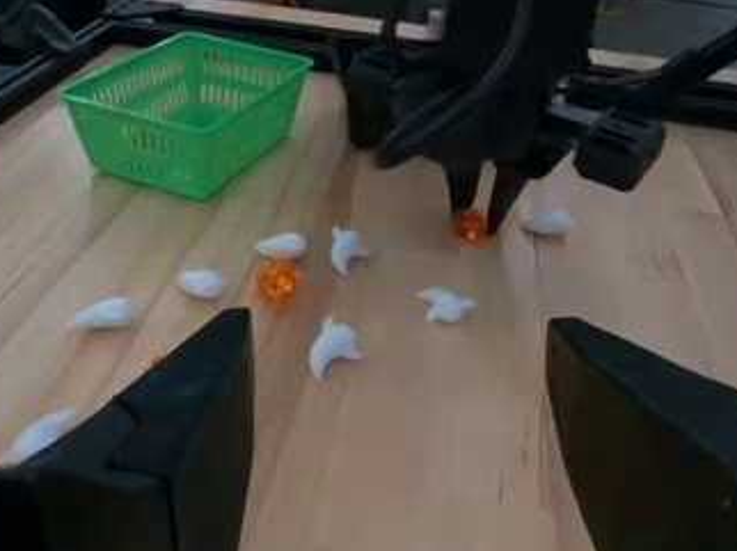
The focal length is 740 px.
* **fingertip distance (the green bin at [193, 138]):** 359mm
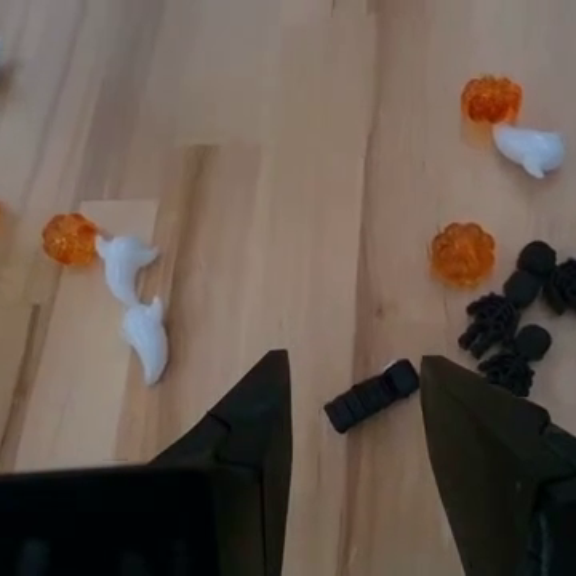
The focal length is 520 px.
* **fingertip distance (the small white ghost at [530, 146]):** 125mm
